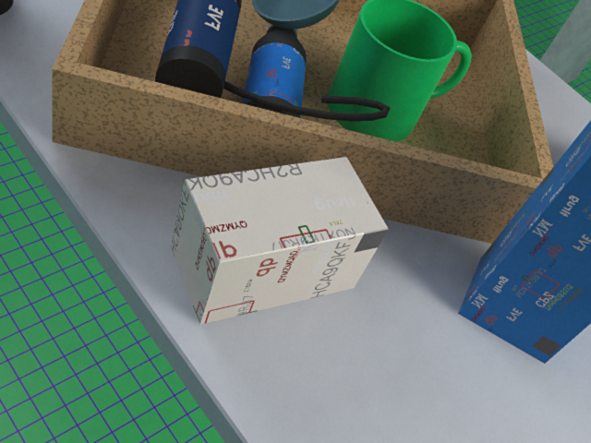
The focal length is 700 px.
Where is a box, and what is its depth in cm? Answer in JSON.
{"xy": [273, 236], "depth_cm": 45.4}
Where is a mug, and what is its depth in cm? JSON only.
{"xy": [394, 69], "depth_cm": 58.9}
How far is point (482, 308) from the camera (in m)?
0.538
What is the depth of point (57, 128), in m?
0.544
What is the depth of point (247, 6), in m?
0.733
